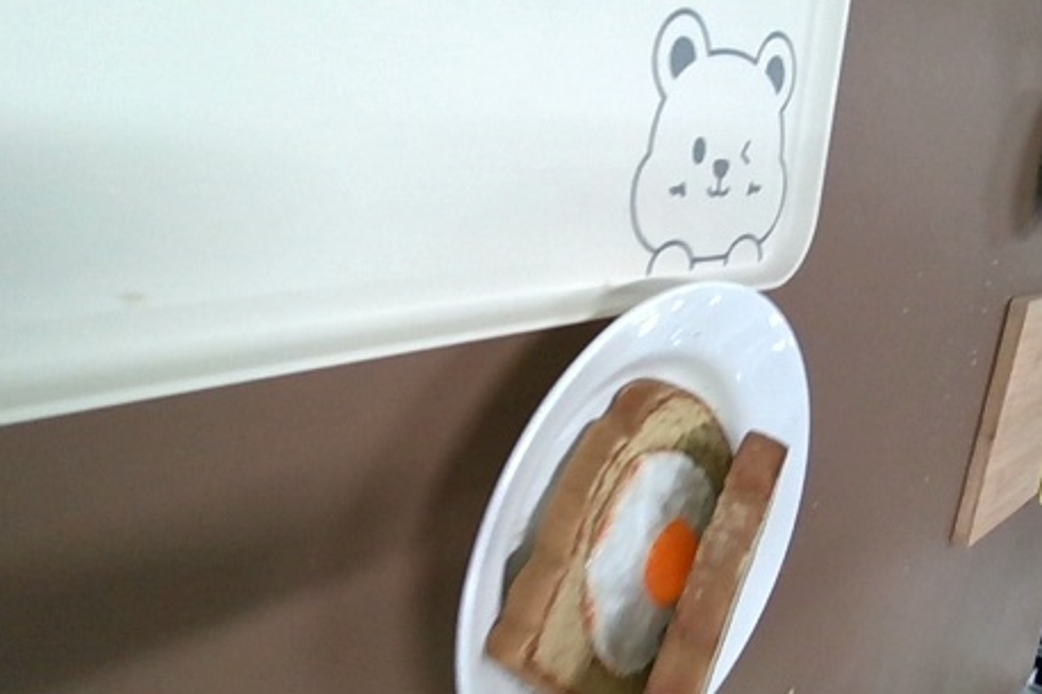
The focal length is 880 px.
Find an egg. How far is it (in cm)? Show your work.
Location: (647, 563)
Endpoints: (599, 659), (684, 453)
Apparent size = √((684 - 599)² + (659 - 453)²) = 223 px
Real size ≈ 8.9 cm
Depth = focal length × real size / apparent size = 880 × 8.9 / 223 = 35.1 cm
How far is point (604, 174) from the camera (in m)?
0.32
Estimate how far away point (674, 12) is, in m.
0.32
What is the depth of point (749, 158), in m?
0.39
